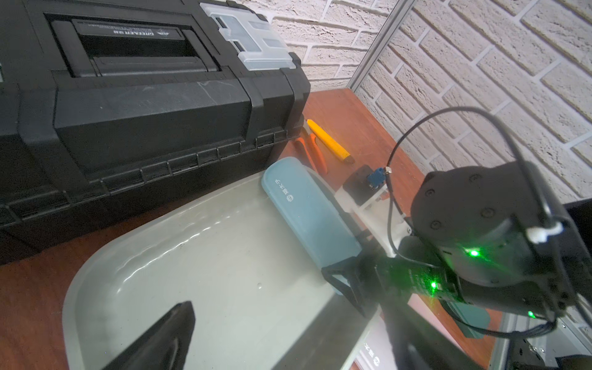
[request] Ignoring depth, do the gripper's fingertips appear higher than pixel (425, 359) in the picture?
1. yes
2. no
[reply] 1
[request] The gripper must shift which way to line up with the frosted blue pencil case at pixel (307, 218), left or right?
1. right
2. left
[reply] 1
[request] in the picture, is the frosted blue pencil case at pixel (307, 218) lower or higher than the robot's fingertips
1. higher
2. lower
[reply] 1
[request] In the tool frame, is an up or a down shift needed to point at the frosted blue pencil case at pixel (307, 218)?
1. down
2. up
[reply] 1
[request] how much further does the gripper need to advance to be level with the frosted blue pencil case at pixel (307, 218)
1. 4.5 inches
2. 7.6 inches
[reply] 2
